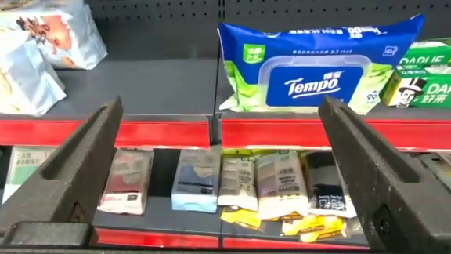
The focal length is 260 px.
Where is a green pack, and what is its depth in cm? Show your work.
Location: (416, 88)
Edge pixels: (416, 65), (416, 107)
Size in pixels = 107 − 65 = 42 px
True size ≈ 4.9 cm
Distance from the camera = focal length × true size ÷ size in pixels = 260 × 4.9 ÷ 42 = 30.3 cm
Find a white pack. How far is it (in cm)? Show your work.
Location: (237, 193)
Edge pixels: (220, 184), (254, 184)
Size in pixels = 254 − 220 = 34 px
True size ≈ 8.8 cm
Distance from the camera = focal length × true size ÷ size in pixels = 260 × 8.8 ÷ 34 = 67.3 cm
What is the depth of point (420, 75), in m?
0.29
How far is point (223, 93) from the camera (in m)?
0.37
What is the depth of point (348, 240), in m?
0.56
